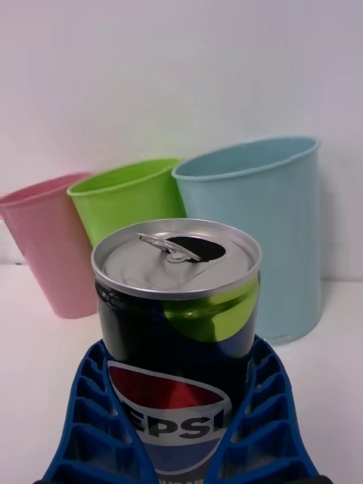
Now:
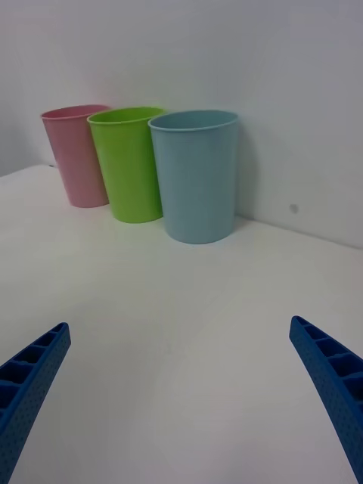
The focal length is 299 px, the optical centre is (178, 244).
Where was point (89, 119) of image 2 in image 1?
[70, 190]
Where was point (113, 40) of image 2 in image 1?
[83, 84]
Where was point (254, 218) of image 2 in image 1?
[338, 279]
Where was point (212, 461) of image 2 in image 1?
out of view
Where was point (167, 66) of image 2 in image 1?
[169, 99]
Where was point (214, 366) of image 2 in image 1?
out of view
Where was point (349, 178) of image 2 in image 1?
out of view
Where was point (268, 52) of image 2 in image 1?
[336, 37]
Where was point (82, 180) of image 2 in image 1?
[70, 280]
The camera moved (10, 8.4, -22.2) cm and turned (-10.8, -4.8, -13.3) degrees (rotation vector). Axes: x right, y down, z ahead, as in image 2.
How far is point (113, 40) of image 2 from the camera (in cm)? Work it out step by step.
Match in image 1: (83, 84)
Lens distortion: too large to triangulate
Estimated depth ≈ 64.2 cm
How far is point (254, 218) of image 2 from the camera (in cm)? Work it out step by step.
Match in image 1: (338, 279)
Lens distortion: small
Corrected for the turn = (338, 279) rotated by (10.8, 4.8, 13.3) degrees = (362, 263)
Parallax in x = 362 - 254 = 108 px
Pixels from centre = 362 - 178 = 184 px
Depth = (focal length * move right - pixels from centre * move ahead) / parallax = (299 * 10 - 184 * (-22.2)) / 108 = (2990 - (-4084.8)) / 108 = 7074.8 / 108 = 65.5 cm
